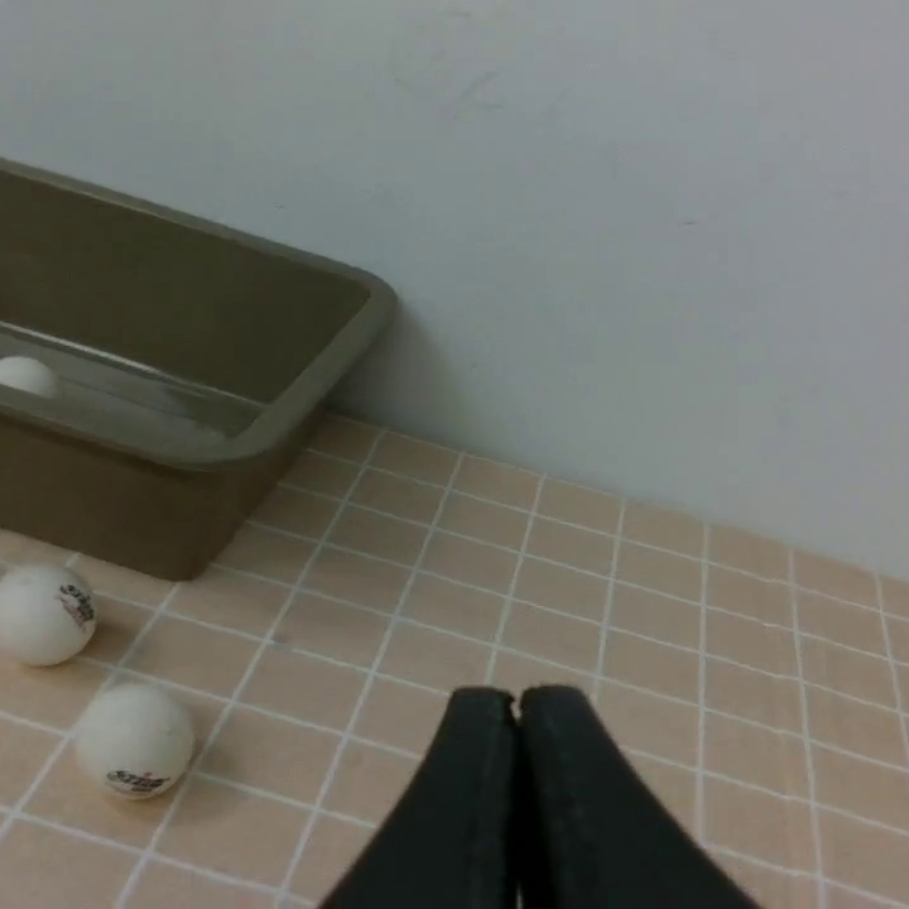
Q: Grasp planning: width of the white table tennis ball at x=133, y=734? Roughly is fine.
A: 4 centimetres.
